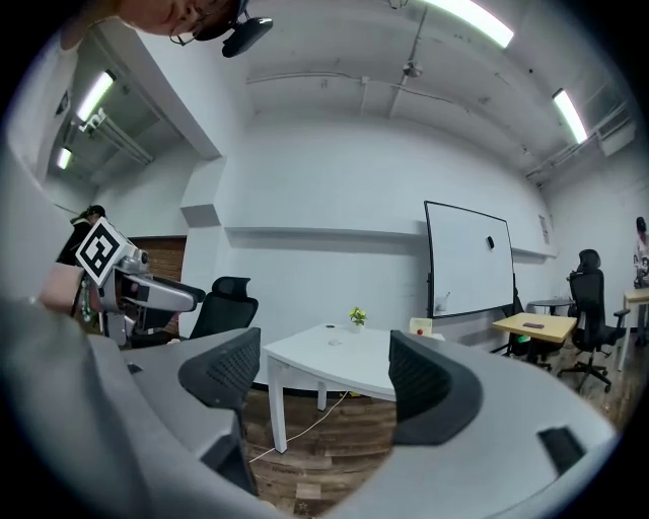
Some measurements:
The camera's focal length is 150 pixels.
Input: How far does the whiteboard at (465,257) sit from the spot at (418,268)?
Output: 43 centimeters.
Input: Please compute the straight-line distance between the spot at (229,146) and the spot at (304,141).
Output: 79 centimeters.
Input: Distance of the spot at (304,141) from camera < 70 centimeters?
Output: Nope.
Input: how far is it the spot at (352,353) to the spot at (381,229)
Output: 95 centimeters.
